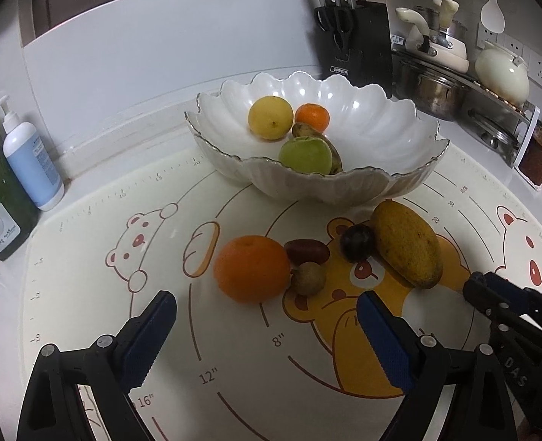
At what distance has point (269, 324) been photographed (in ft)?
0.465

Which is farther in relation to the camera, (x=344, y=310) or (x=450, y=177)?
(x=450, y=177)

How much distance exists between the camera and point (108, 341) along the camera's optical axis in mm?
62

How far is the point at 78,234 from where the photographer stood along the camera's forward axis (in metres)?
0.196

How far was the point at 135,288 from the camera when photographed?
15.7 cm

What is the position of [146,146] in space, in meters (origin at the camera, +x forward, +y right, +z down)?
(0.313, -0.192, -0.117)

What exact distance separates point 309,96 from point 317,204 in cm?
20.4

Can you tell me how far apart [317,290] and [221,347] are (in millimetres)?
72

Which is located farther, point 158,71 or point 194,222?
point 158,71

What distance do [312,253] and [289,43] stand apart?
41.3 centimetres

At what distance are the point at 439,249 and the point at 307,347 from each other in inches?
4.72

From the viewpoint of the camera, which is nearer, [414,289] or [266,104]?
[414,289]

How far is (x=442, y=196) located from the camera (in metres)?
0.225

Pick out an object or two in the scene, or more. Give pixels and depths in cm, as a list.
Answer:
- dark plum (358, 237): 16.1 cm
- small brown fruit (308, 278): 14.4 cm
- red date (306, 251): 16.2 cm
- mango (408, 249): 14.3 cm
- green fruit (304, 155): 18.7 cm
- mandarin (312, 116): 26.9 cm

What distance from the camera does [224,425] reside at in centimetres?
9.6

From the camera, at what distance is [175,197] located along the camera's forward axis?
227 mm

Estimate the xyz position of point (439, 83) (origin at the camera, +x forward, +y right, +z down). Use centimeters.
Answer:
(35.9, 38.1, -31.3)

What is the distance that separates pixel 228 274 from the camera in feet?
0.430
